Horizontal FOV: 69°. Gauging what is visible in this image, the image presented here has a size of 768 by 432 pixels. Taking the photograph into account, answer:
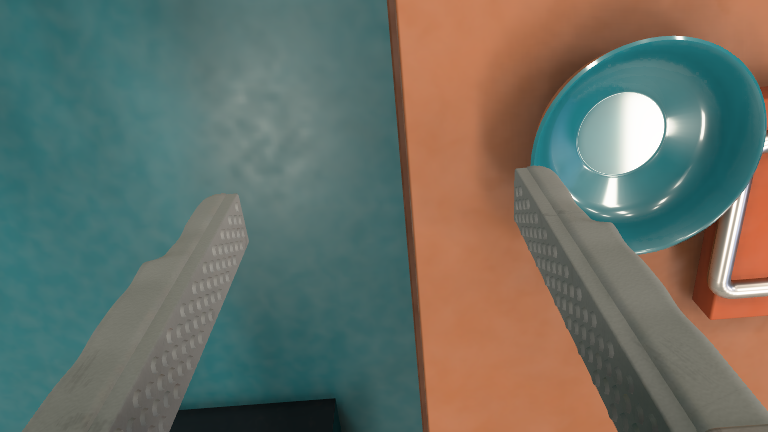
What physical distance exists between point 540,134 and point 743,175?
0.143 m

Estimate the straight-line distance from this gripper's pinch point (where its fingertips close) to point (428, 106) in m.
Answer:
0.244

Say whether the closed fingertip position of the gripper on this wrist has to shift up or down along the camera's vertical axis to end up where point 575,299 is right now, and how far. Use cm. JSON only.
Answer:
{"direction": "down", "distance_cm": 2.0}

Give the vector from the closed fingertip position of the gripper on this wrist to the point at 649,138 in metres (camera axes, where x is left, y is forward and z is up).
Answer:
(-0.193, 0.235, 0.053)

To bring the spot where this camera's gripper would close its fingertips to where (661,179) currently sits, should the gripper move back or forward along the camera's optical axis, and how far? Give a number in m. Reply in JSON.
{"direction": "forward", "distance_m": 0.242}

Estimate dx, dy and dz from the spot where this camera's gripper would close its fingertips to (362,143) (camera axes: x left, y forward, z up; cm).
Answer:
(4.5, 106.0, 15.6)

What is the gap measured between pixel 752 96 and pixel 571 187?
0.123 metres

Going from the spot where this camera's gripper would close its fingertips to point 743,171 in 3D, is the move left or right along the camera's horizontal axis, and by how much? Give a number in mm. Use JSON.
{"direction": "right", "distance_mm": 241}

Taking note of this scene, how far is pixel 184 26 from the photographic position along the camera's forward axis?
1.116 meters

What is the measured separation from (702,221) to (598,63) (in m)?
0.142

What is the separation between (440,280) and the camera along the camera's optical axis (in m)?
0.464

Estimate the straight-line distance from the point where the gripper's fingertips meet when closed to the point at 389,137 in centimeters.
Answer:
106.8

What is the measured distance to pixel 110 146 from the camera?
1.226 meters

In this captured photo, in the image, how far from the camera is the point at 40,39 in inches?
44.25

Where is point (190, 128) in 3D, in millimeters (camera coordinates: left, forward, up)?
(418, 1209, 189)

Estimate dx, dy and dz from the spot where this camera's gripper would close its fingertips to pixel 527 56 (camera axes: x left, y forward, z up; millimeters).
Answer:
(-100, 215, 106)

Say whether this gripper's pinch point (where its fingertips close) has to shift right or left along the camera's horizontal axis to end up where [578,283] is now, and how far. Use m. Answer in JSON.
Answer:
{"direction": "right", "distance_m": 0.041}

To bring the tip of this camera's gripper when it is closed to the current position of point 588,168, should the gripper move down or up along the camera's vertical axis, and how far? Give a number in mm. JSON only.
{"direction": "up", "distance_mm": 32}

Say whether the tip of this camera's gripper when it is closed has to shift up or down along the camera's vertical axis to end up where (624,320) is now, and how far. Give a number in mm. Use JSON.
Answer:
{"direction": "down", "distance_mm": 21}

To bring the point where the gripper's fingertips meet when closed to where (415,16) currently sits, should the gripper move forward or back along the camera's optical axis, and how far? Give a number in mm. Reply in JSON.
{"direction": "forward", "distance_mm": 203}
